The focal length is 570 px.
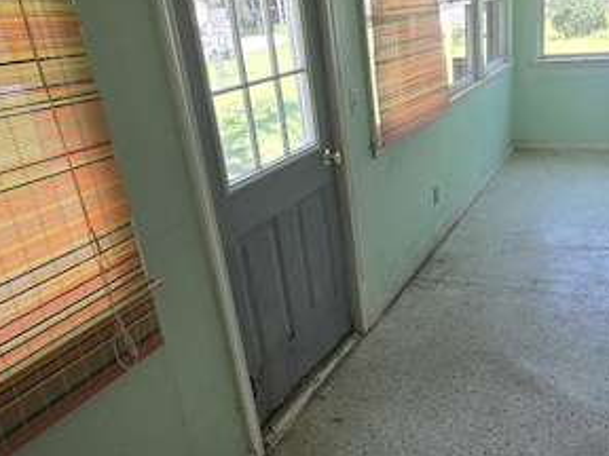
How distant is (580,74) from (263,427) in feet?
13.9

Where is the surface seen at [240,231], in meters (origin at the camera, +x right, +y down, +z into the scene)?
(-0.20, 0.01, 1.96)

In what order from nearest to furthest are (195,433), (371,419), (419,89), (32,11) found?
(32,11), (195,433), (371,419), (419,89)

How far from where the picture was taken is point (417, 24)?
2949 millimetres

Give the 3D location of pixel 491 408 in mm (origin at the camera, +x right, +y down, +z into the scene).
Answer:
(724, 688, 2101)

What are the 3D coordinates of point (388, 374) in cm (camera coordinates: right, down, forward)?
(37, 62, 240)

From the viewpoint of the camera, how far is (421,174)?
3.20 meters

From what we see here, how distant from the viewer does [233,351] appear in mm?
1871

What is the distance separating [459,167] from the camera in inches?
150

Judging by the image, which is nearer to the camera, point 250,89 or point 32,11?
point 32,11

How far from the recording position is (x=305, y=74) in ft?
7.17

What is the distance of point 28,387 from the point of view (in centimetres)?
132

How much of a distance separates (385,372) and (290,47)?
4.51 ft

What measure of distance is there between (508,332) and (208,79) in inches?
67.9

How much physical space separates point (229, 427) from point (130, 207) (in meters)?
0.84

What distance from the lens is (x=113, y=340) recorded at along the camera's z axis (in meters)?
1.48

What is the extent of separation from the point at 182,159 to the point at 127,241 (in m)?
0.28

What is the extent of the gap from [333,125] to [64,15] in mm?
1190

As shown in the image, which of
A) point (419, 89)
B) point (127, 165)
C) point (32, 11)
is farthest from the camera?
point (419, 89)

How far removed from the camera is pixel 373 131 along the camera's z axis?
2572mm

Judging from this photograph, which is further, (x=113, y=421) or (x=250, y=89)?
(x=250, y=89)

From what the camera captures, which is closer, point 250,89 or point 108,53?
point 108,53

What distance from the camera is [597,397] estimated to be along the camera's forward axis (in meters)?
2.05
